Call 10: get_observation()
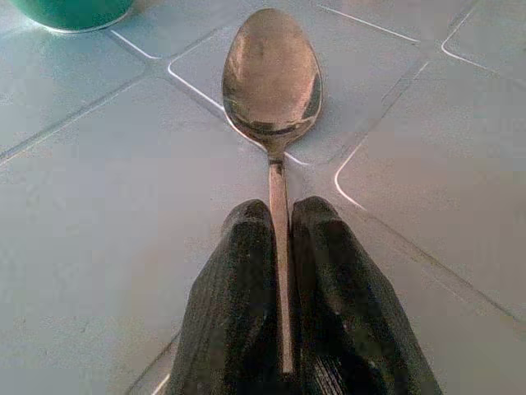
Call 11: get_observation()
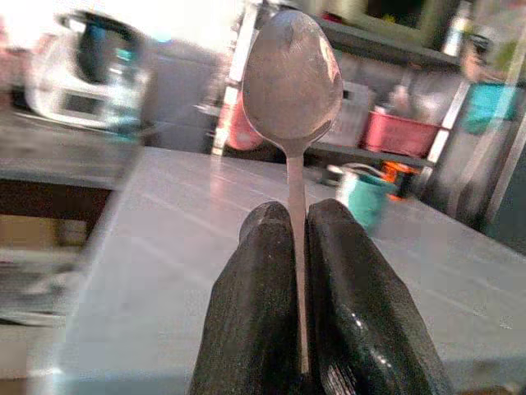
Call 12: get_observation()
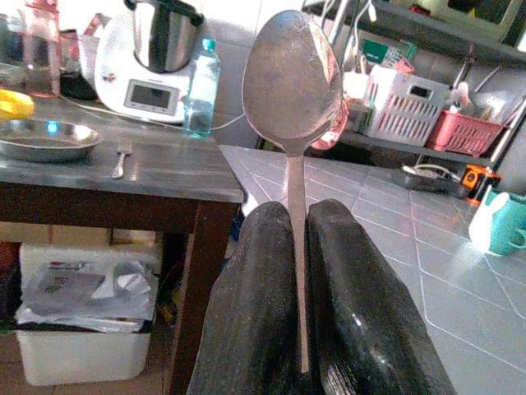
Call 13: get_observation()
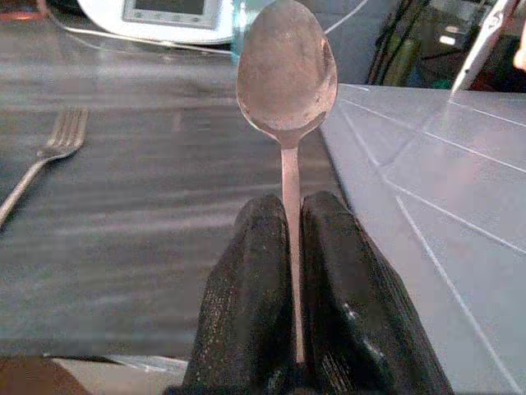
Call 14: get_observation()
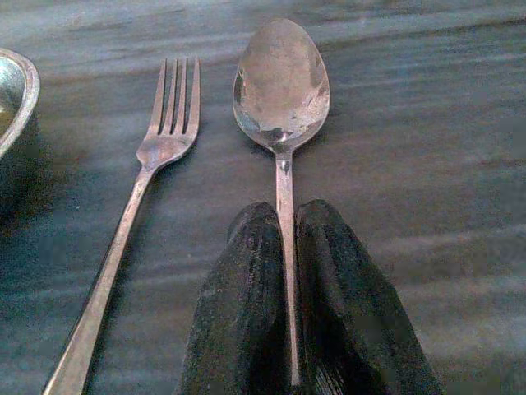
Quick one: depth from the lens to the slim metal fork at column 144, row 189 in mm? 116
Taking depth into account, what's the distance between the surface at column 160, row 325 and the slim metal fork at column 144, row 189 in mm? 49
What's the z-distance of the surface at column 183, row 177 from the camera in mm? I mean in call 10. 116
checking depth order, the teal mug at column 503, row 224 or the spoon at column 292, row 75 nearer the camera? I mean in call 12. spoon
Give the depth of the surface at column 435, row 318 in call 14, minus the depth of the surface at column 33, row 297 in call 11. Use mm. -842
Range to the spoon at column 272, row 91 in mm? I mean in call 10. 130
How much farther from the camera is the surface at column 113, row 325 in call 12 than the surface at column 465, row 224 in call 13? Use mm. 645
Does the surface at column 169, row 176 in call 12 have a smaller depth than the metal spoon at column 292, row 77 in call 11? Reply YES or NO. NO
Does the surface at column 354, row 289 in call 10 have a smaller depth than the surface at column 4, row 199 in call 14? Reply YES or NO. YES
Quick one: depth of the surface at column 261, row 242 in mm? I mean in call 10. 74
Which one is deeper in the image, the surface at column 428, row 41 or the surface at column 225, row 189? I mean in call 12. surface at column 428, row 41
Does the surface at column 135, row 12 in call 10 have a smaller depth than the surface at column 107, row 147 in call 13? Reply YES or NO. YES
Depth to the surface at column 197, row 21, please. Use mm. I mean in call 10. 175
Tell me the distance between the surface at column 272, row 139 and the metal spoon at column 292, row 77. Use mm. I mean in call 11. 24
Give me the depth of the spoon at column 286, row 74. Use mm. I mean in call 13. 127
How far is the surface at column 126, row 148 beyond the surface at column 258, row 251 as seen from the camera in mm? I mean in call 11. 757
